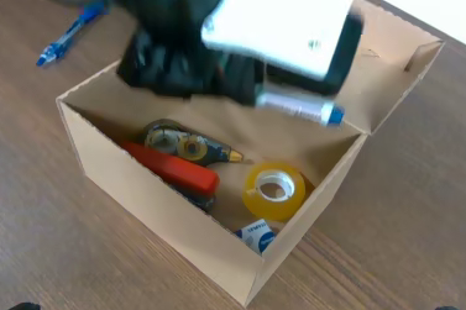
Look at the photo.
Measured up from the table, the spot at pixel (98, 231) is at 0.000 meters.
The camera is 0.323 meters above the table.
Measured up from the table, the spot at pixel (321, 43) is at 0.205 meters.
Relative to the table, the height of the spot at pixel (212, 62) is 0.178 meters.
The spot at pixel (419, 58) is 0.093 meters above the table.
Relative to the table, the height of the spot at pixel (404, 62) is 0.084 meters.
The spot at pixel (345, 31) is 0.206 meters above the table.
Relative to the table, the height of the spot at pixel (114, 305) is 0.000 meters.
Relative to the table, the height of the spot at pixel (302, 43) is 0.203 meters.
